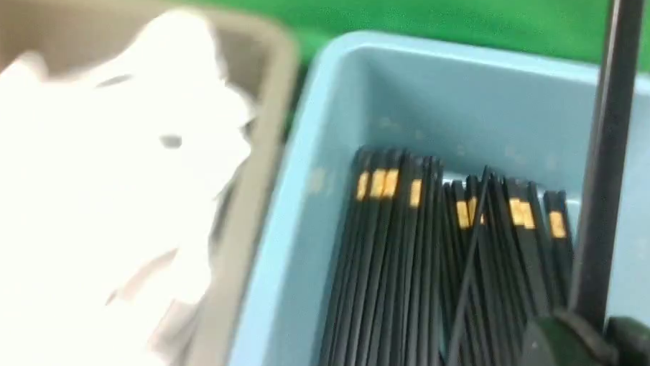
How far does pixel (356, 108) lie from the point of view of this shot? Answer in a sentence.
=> The distance from the camera to pixel (356, 108) is 16.9 inches.
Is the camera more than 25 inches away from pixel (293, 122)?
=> No.
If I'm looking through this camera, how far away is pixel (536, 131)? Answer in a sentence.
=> The image puts pixel (536, 131) at a depth of 16.8 inches.
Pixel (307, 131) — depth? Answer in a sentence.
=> Pixel (307, 131) appears at a camera distance of 14.4 inches.
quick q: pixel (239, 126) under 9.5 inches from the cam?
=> No.
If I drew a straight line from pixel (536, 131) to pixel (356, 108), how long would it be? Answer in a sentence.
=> The distance separating pixel (536, 131) and pixel (356, 108) is roughly 4.7 inches.
